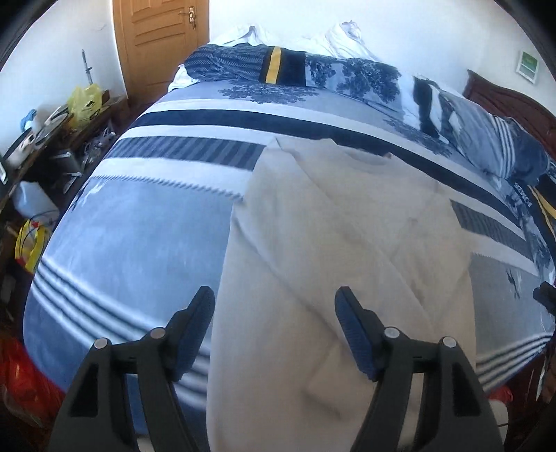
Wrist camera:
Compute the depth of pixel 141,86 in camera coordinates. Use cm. It's 150.4 cm away.
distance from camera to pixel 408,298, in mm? 275 mm from the camera.
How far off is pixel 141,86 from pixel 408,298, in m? I get 2.580 m.
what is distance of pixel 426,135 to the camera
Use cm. I'd say 63.6 cm.
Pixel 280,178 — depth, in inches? About 15.2 in from the camera.
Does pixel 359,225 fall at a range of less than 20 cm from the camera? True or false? false
